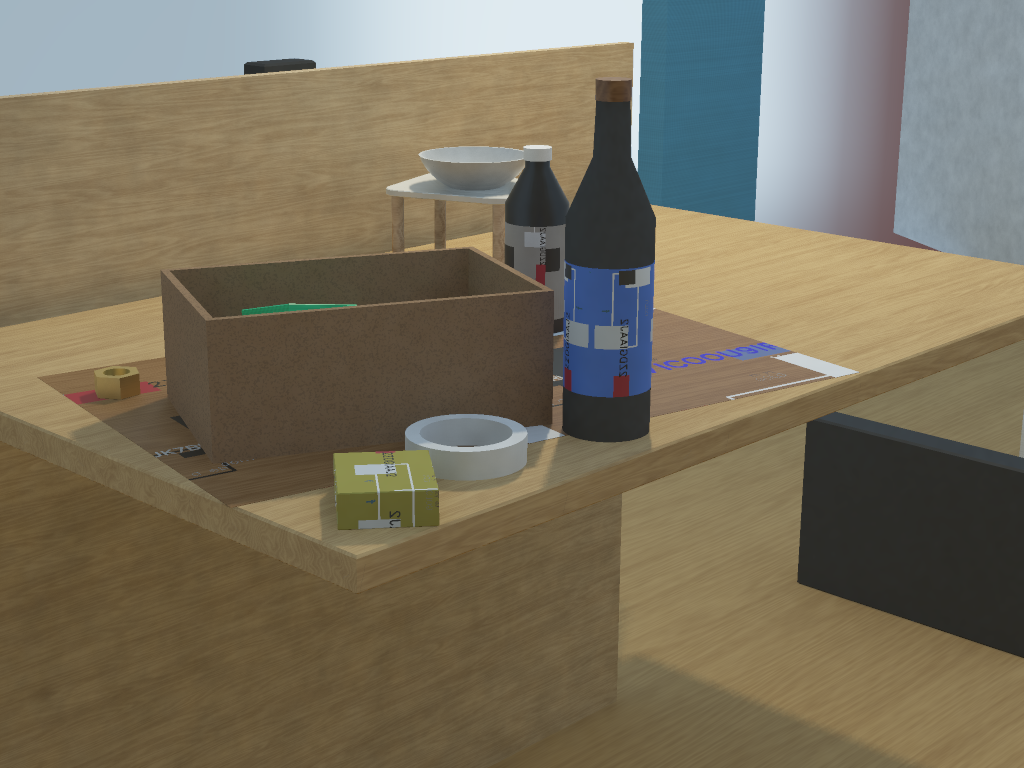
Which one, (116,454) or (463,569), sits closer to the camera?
(116,454)

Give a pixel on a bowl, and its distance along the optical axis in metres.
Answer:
(473,172), 1.962 metres

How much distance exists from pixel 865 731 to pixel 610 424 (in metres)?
1.475

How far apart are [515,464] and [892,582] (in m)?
1.940

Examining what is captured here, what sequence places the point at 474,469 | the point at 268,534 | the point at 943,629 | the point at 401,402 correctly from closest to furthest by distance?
the point at 268,534
the point at 474,469
the point at 401,402
the point at 943,629

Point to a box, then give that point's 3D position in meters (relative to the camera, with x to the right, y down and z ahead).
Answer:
(385,490), at (-0.092, 0.078, 1.201)

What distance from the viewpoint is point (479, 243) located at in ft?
7.242

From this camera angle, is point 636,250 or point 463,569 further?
point 463,569

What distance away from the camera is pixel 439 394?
140.1 centimetres

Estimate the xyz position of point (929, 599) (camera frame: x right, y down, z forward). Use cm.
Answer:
(77.2, 39.9, 305.3)

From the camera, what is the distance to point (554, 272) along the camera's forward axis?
5.682 feet

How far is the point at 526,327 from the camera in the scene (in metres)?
1.414

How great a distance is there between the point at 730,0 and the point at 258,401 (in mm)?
3268

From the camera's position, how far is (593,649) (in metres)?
2.702

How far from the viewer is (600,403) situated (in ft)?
4.565

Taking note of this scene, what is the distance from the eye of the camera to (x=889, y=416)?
14.181 ft

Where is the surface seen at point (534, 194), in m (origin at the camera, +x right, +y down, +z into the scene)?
(0.023, -0.196, 1.711)

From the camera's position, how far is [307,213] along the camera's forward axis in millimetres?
2079

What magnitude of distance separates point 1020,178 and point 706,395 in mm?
4621
